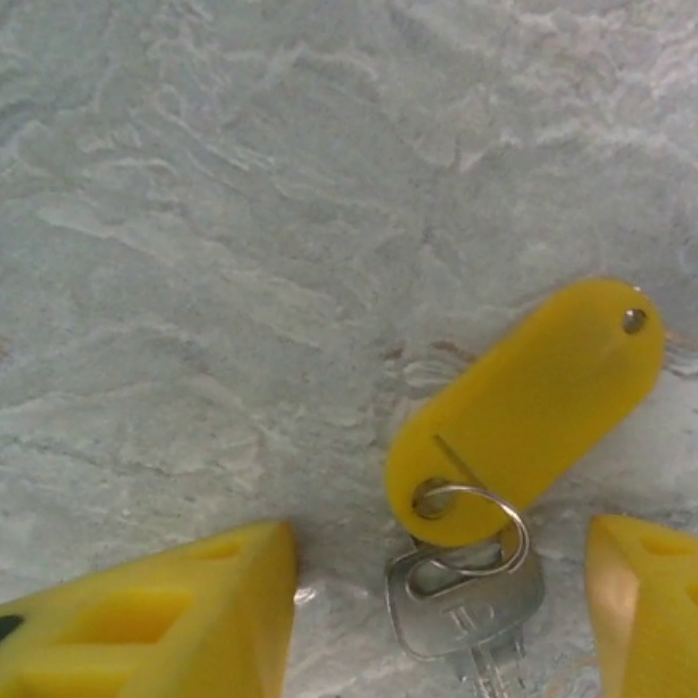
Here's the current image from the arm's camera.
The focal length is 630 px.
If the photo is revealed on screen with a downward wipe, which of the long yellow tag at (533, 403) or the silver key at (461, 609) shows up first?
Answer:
The long yellow tag.
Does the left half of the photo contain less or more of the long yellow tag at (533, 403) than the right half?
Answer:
Less.
